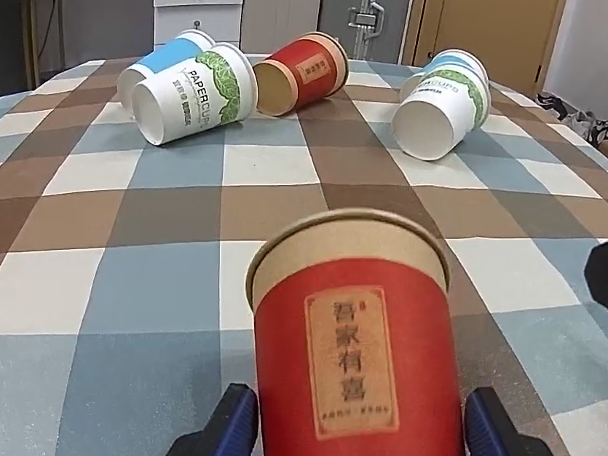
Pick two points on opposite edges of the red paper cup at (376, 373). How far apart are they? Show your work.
Actual span ≈ 5.3 cm
Edge pixels: (258, 384), (456, 366)
Apparent span = √((456 − 258)² + (384 − 366)²) = 199 px
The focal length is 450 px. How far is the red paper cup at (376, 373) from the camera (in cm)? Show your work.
Depth = focal length × actual span ÷ apparent span = 450 × 5.3 ÷ 199 = 12.0 cm
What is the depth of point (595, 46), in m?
2.019
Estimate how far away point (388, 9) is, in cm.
154.1
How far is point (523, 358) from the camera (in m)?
0.199
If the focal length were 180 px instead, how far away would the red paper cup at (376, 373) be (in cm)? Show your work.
Depth = focal length × actual span ÷ apparent span = 180 × 5.3 ÷ 199 = 4.8 cm
